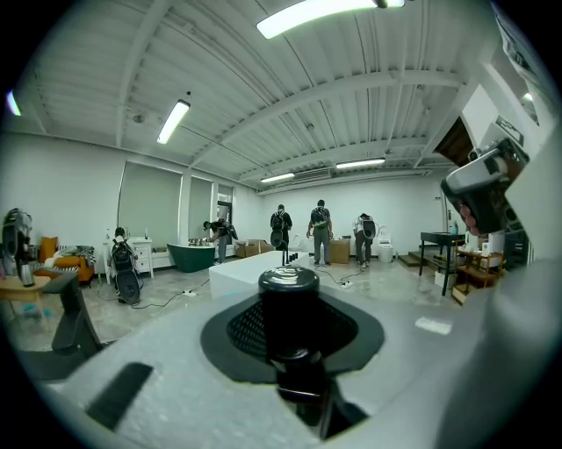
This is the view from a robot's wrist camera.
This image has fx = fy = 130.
The z-distance from the camera to the spot at pixel (x=378, y=151) is 2.72 meters.
Depth comparison of the spot at pixel (x=183, y=242) and the spot at pixel (x=230, y=180): the farther is the spot at pixel (x=230, y=180).
By my estimate, the spot at pixel (x=177, y=228) is 3.05 meters from the camera.
The spot at pixel (x=180, y=146) sits 2.42 meters from the camera.
In camera coordinates, the spot at pixel (x=327, y=196) has a depth of 4.48 meters.
The z-distance from the camera to the spot at pixel (x=244, y=161) is 3.56 meters.
Going straight from the spot at pixel (x=230, y=180) to the spot at pixel (x=327, y=196) covers 3.57 meters.
